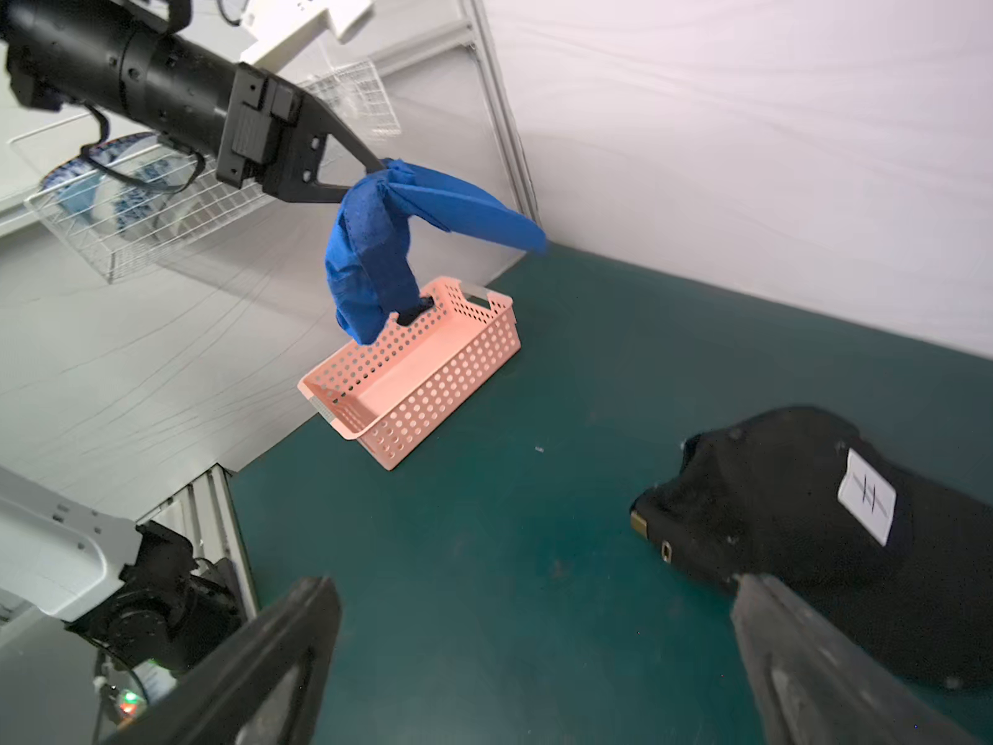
(1) To nudge the black baseball cap at (915, 567) with the gripper, which way should the gripper head, right or left, from the camera's view?
Solution: right
(2) Would panning the wrist camera slightly left bring the brim nearer the image centre?
Solution: no
